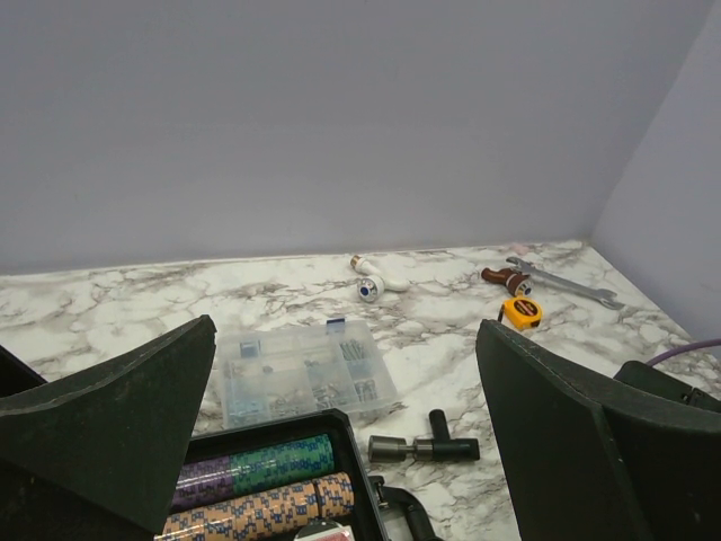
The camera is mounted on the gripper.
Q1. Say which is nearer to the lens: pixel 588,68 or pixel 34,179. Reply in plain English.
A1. I'd say pixel 34,179.

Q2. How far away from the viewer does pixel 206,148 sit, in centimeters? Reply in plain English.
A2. The depth is 62.6 centimeters.

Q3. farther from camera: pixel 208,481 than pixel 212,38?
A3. no

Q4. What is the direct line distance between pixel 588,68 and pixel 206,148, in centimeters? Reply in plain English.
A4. ~61.7 centimeters

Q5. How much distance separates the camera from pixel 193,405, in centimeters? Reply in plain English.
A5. I'd estimate 13.3 centimeters.

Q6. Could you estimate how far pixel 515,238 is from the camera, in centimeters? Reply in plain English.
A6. Pixel 515,238 sits about 91.7 centimeters away.

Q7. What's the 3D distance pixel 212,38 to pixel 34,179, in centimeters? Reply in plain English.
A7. Just about 30.8 centimeters.

